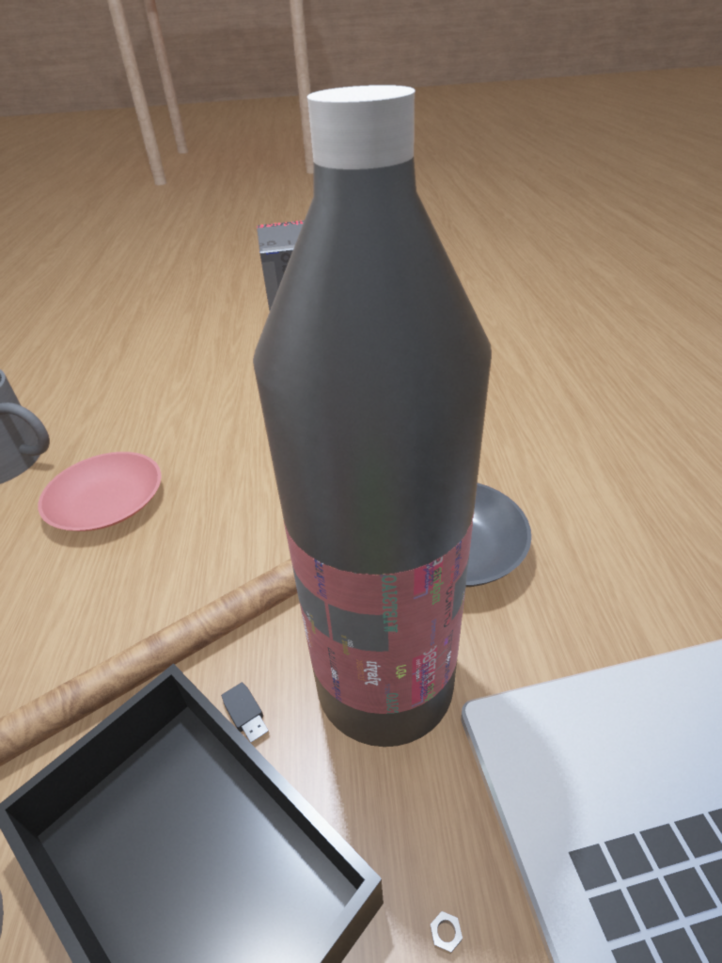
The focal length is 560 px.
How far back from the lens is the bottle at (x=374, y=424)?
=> 179 millimeters
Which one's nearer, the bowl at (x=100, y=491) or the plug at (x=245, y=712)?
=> The plug
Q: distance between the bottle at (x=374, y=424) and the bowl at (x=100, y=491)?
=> 410 millimeters
